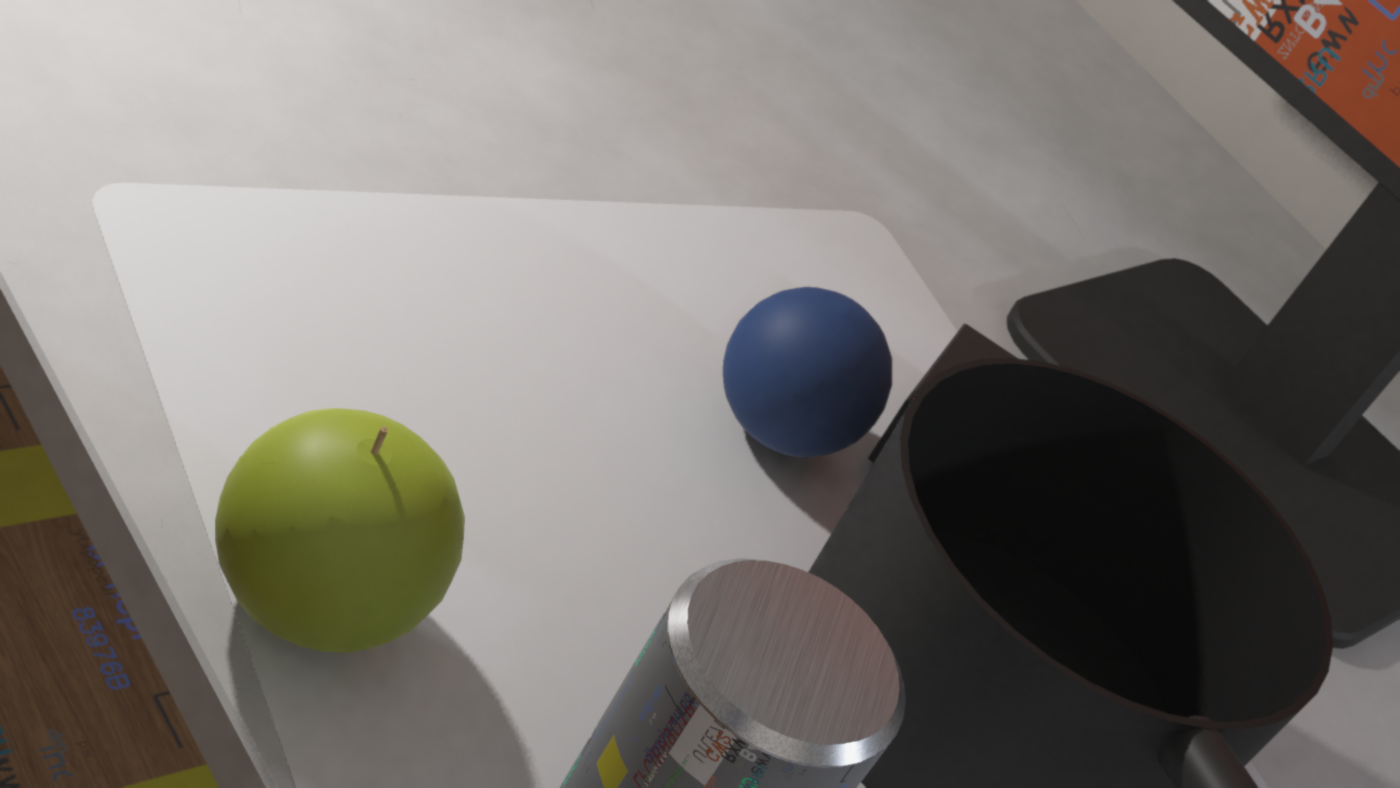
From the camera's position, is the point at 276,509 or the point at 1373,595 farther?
the point at 1373,595

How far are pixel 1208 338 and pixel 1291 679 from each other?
12.47 inches

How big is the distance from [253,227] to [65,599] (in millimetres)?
788

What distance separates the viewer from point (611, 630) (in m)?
0.706

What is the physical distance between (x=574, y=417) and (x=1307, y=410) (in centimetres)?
36.9

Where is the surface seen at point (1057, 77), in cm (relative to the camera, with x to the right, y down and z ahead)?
(20.7, -18.3, 117.0)

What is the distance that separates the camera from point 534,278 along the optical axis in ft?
2.735

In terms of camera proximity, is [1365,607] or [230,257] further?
[1365,607]

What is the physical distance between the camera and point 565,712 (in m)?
0.671

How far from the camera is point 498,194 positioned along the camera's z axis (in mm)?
867

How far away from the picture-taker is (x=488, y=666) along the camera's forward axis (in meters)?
0.672

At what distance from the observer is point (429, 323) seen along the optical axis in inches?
30.95

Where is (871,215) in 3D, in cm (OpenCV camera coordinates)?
(8.3, -8.6, 97.7)

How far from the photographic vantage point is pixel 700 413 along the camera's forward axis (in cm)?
81.3

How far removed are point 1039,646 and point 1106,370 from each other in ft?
0.649

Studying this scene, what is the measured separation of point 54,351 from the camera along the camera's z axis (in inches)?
27.41

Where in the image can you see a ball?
(807, 372)

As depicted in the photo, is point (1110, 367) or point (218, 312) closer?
point (218, 312)
